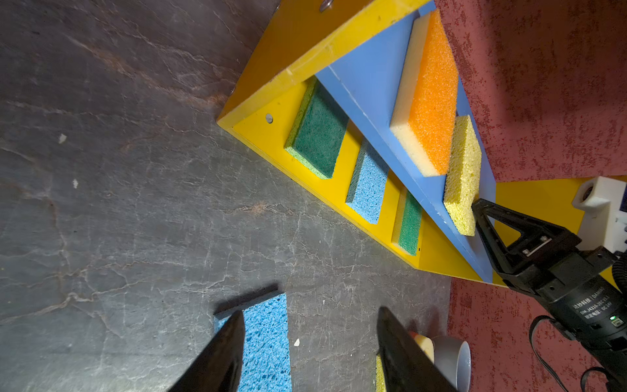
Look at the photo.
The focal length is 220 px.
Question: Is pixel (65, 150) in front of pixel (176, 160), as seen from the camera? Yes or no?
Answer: yes

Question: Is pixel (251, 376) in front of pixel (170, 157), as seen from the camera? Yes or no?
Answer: no

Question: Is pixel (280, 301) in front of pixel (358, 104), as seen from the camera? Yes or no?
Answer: no

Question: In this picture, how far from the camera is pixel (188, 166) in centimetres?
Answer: approx. 20.2 cm

